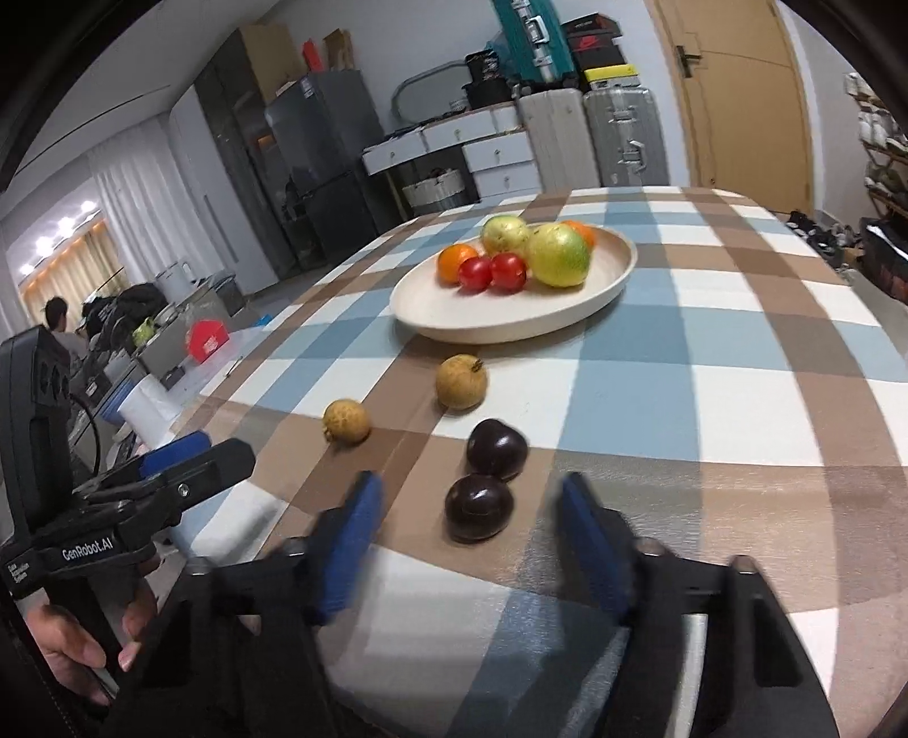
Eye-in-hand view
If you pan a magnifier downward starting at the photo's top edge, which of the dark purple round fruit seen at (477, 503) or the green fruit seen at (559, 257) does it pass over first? The green fruit
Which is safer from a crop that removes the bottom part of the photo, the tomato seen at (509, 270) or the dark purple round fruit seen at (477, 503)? The tomato
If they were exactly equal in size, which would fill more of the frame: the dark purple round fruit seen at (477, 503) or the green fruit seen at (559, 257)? The dark purple round fruit
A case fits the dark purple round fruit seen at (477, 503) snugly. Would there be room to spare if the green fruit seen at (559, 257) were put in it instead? No
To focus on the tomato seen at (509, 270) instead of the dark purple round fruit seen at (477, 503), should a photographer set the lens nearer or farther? Farther
